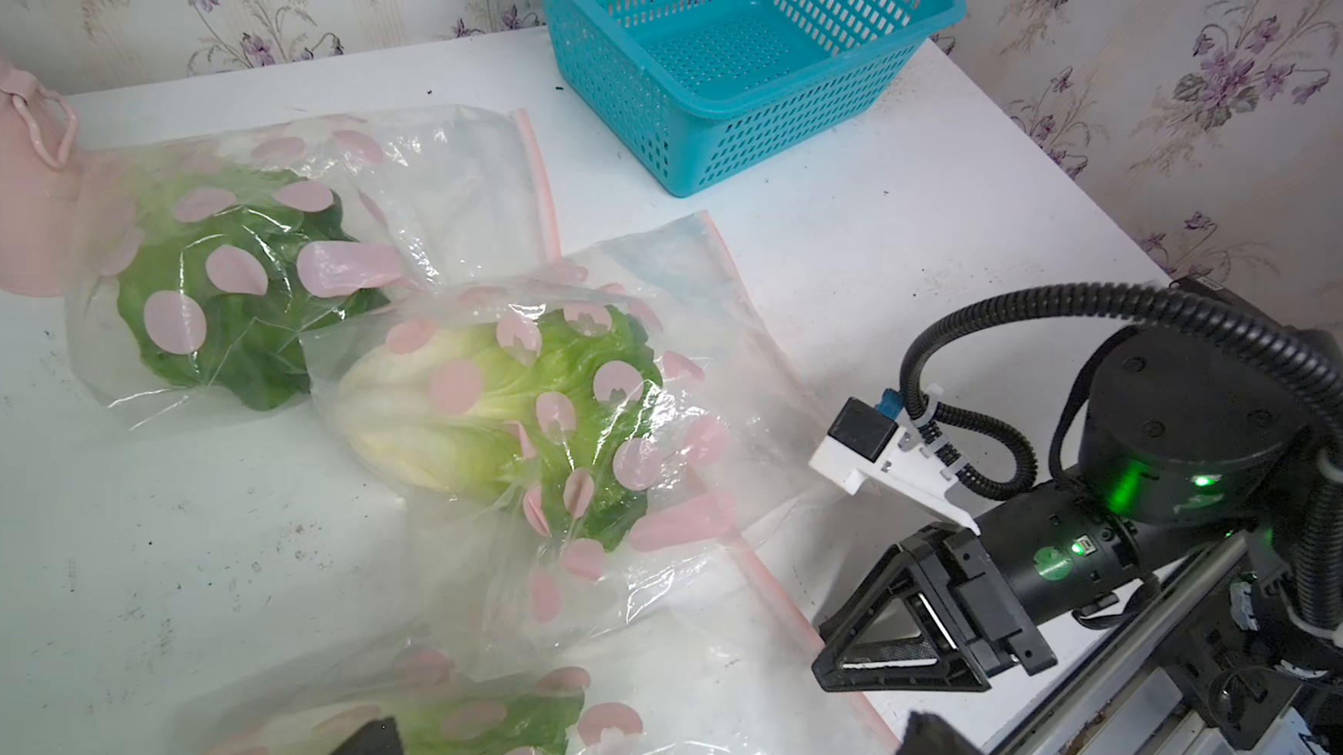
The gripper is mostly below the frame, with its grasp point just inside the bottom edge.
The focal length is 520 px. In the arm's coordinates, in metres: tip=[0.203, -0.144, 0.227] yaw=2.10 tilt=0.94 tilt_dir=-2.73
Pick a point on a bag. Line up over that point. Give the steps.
Bag: pixel (247, 237)
Spot straight below the gripper: (595, 733)
Error right in the picture ≈ -0.179 m
Error up in the picture ≈ 0.196 m
Picture right, in the arm's axes = (cos(yaw), sin(yaw)) = (cos(2.10), sin(2.10)) = (-0.505, 0.863)
Picture up, in the arm's axes = (-sin(yaw), cos(yaw)) = (-0.863, -0.505)
Move = error right × picture right + error up × picture up = -0.179 × (-0.505, 0.863) + 0.196 × (-0.863, -0.505) = (-0.079, -0.253) m
Target = tip + move = (0.203, -0.144) + (-0.079, -0.253) = (0.124, -0.397) m
Distance to move = √((-0.079)² + (-0.253)²) = 0.265 m
Already lined up (within 0.02 m)? 0.265 ≥ 0.02, so no
